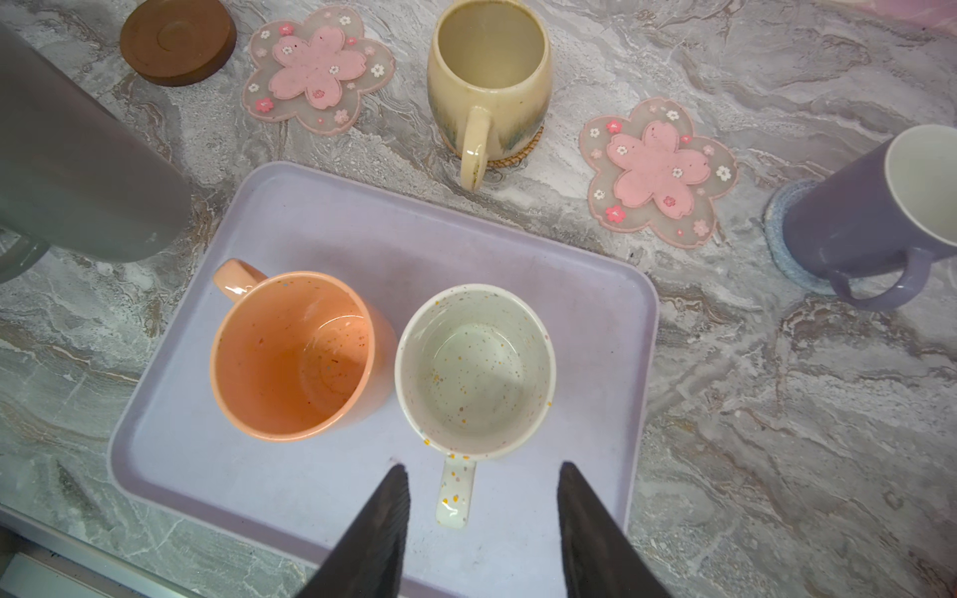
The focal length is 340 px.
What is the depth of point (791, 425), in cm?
27.3
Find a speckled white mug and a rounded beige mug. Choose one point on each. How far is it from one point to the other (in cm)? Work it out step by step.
Speckled white mug: pixel (476, 354), depth ≈ 27.5 cm
Rounded beige mug: pixel (490, 55), depth ≈ 28.4 cm
Offset in the image plane ≈ 23.4 cm
Depth offset = 28.4 - 27.5 = 0.9 cm
Distance = √(offset in the image plane² + depth offset²) = √(23.4² + 0.9²) = 23.4 cm
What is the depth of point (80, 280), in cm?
29.2
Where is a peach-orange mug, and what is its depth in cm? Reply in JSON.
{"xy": [304, 343], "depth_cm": 26.5}
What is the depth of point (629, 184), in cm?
32.3
